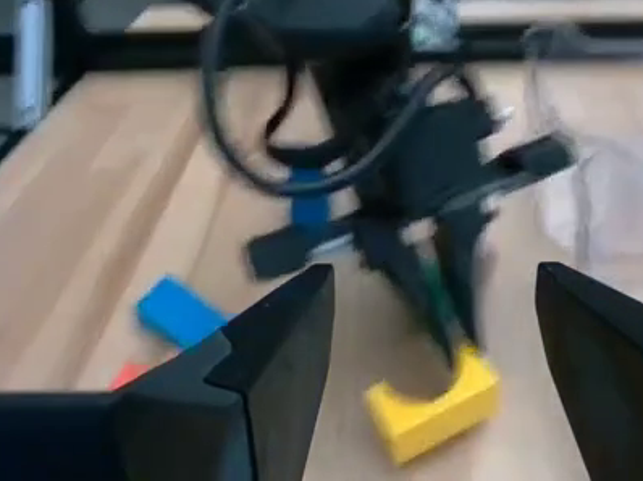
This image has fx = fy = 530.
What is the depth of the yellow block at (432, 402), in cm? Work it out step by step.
Real size ≈ 6.7 cm
Opposite edges: (378, 430), (495, 371)
Size in the image = √((495 − 378)² + (430 − 371)²) = 131 px
Distance from the camera = focal length × real size ÷ size in the image = 530 × 6.7 ÷ 131 = 27.1 cm
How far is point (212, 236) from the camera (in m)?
0.402
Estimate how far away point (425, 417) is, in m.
0.261
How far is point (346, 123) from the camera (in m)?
0.258
